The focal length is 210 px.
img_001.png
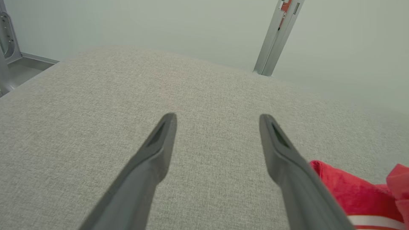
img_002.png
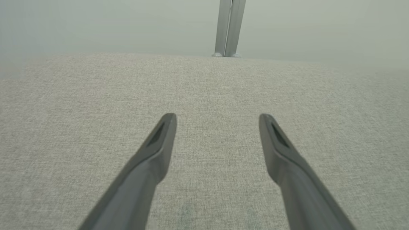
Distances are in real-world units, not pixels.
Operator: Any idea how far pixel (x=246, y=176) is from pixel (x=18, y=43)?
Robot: 78.7 cm
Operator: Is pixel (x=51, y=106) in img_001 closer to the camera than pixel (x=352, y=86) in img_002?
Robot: yes
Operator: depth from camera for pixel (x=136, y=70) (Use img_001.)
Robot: 36.0 cm
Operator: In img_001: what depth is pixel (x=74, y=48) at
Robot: 81.6 cm
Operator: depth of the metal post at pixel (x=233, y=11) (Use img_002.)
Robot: 59.2 cm
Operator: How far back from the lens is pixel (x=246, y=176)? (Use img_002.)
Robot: 17.6 cm
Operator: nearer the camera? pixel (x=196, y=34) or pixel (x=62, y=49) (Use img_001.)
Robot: pixel (x=196, y=34)
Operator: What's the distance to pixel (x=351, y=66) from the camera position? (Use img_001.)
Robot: 69.7 cm
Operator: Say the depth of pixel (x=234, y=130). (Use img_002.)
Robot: 21.6 cm
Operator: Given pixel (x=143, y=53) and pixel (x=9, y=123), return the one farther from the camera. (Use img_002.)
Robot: pixel (x=143, y=53)
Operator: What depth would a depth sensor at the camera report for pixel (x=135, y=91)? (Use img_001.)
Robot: 30.9 cm
